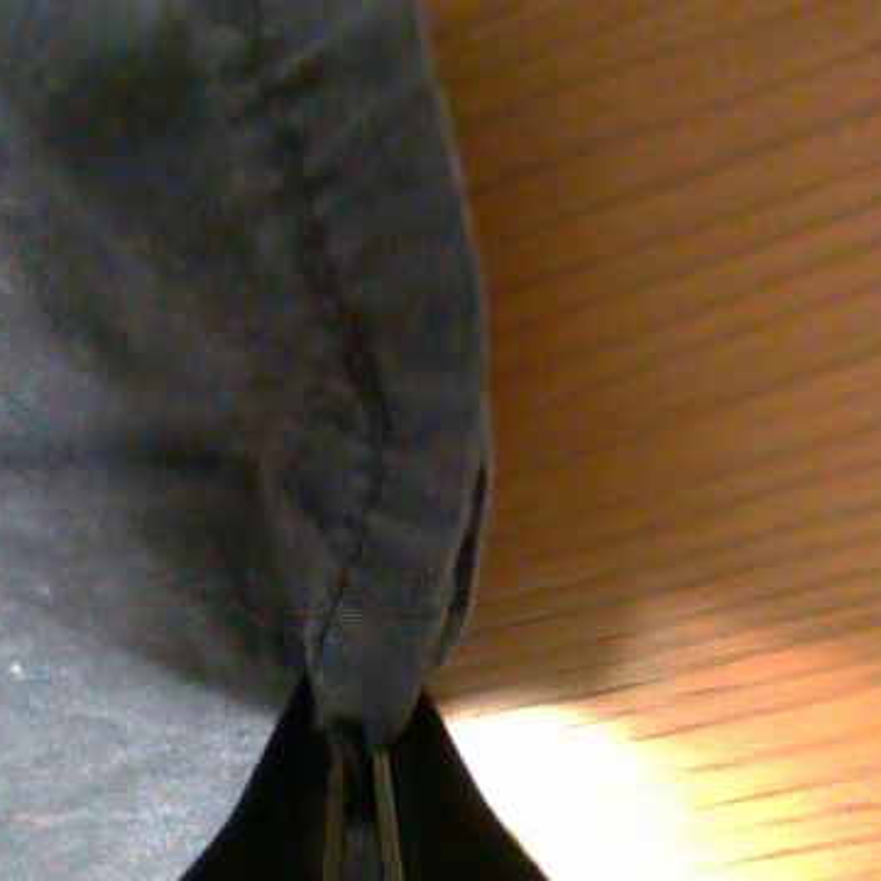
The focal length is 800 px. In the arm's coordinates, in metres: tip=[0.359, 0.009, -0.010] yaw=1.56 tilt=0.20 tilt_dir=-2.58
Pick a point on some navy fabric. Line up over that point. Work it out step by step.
Navy fabric: at (33, 412)
Going straight down, the gripper lands at: (356, 713)
Gap right in the picture ≈ -0.037 m
Gap up in the picture ≈ 0.038 m
Picture right, in the arm's axes = (cos(yaw), sin(yaw)) = (cos(1.56), sin(1.56)) = (0.011, 1.000)
Picture up, in the arm's axes = (-sin(yaw), cos(yaw)) = (-1.000, 0.011)
Move = gap right · picture right + gap up · picture up = -0.037 · (0.011, 1.000) + 0.038 · (-1.000, 0.011) = (-0.038, -0.037) m
New position = tip + move = (0.359, 0.009) + (-0.038, -0.037) = (0.321, -0.028) m
Length of the move = √((-0.038)² + (-0.037)²) = 0.053 m
Lined up to begin with (within 0.02 m)? 0.053 ≥ 0.02, so no
